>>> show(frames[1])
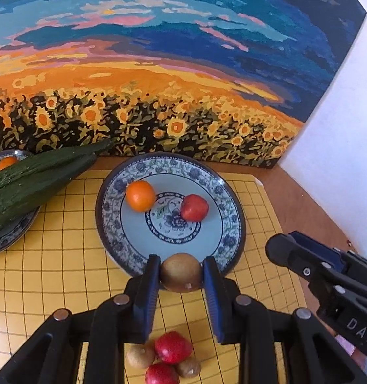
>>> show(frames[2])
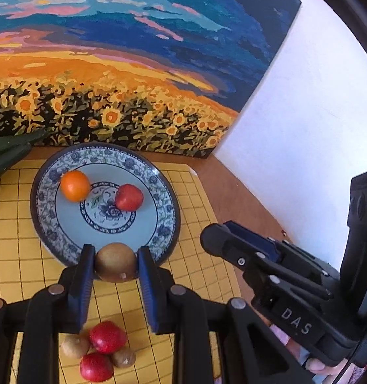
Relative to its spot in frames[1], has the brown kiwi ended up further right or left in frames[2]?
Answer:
Left.
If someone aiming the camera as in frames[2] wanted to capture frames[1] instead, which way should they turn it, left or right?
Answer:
Left.
